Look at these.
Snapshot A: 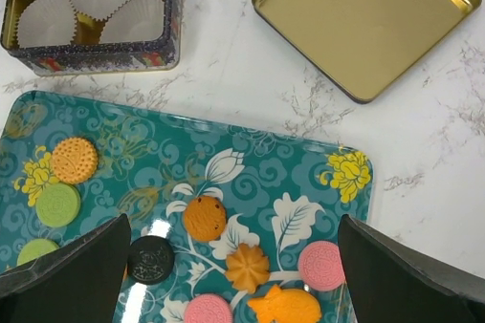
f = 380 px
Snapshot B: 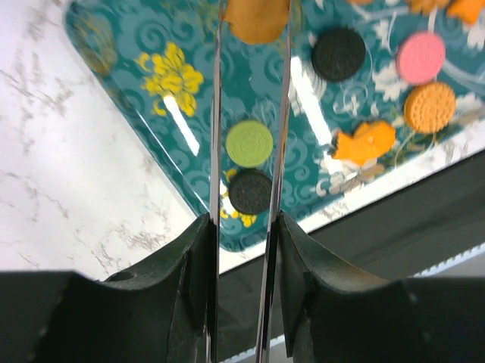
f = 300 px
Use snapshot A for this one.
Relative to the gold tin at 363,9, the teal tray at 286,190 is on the left in the image.
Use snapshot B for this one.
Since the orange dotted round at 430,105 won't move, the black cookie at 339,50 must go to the right in the image to meet it.
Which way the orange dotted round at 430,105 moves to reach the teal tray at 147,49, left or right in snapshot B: left.
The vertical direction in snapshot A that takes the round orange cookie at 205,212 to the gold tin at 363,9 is up.
